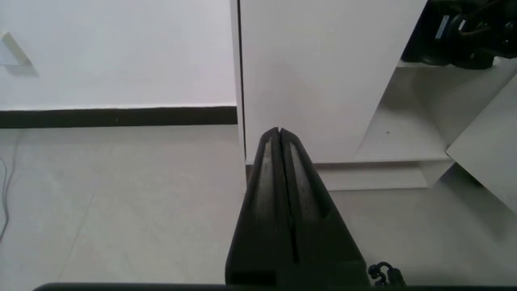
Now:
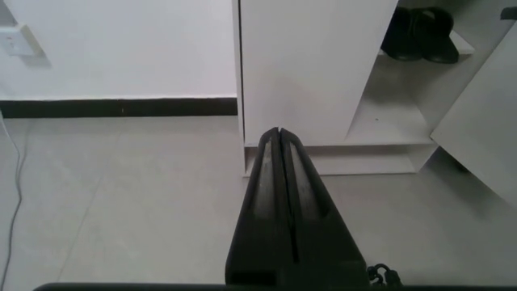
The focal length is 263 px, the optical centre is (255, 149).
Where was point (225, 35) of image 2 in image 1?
[225, 41]
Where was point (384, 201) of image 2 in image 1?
[395, 220]
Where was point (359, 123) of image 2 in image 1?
[369, 136]
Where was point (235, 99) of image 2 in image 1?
[235, 107]
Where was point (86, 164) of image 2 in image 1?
[78, 179]
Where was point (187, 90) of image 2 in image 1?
[184, 99]
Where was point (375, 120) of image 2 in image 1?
[386, 134]
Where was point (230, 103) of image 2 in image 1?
[231, 112]
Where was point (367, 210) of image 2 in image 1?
[378, 230]
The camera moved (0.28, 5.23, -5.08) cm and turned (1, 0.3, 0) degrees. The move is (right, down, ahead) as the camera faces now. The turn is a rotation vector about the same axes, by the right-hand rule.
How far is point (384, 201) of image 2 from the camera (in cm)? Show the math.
Match in image 1: (395, 220)
Lens distortion: small
Corrected for the turn = (395, 220) rotated by (-1, -0.3, 0) degrees = (394, 225)
Parallax in y = 225 - 201 = 24 px
Pixels from centre = 225 - 149 = 76 px
Depth = (focal length * move down - pixels from centre * move ahead) / parallax = (263 * 5.23 - 76 * (-5.08)) / 24 = (1375.49 - (-386.08)) / 24 = 1761.57 / 24 = 73.4 cm
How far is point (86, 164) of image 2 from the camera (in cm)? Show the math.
Match in image 1: (78, 179)
Lens distortion: small
Corrected for the turn = (78, 179) rotated by (-1, -0.3, 0) degrees = (76, 184)
Parallax in y = 184 - 164 = 20 px
Pixels from centre = 184 - 149 = 35 px
Depth = (focal length * move down - pixels from centre * move ahead) / parallax = (263 * 5.23 - 35 * (-5.08)) / 20 = (1375.49 - (-177.8)) / 20 = 1553.29 / 20 = 77.7 cm
